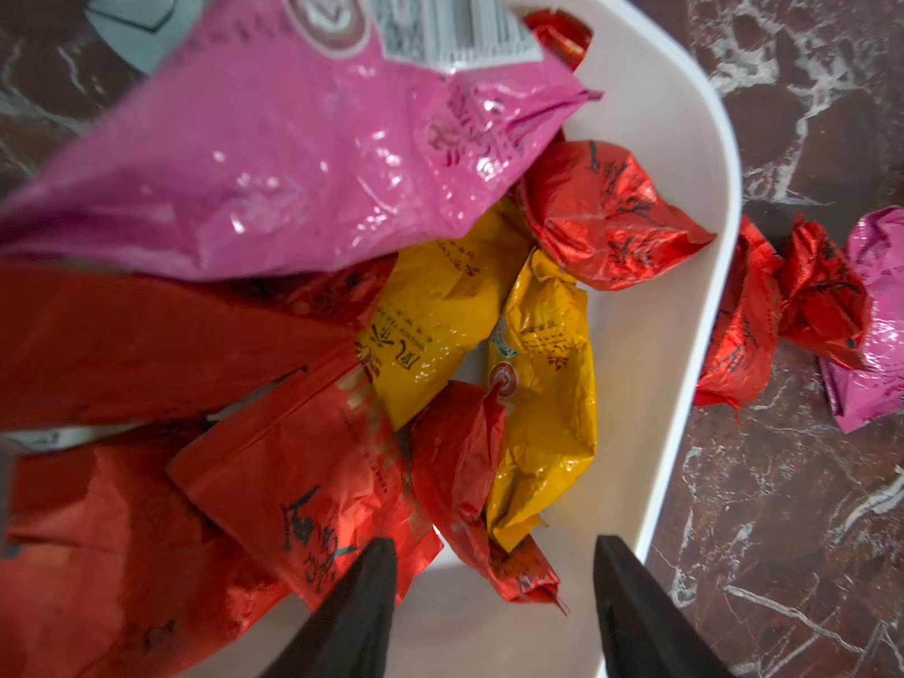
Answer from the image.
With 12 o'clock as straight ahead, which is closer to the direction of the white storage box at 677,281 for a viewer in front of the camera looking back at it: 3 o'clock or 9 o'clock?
9 o'clock
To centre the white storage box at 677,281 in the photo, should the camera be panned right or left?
right
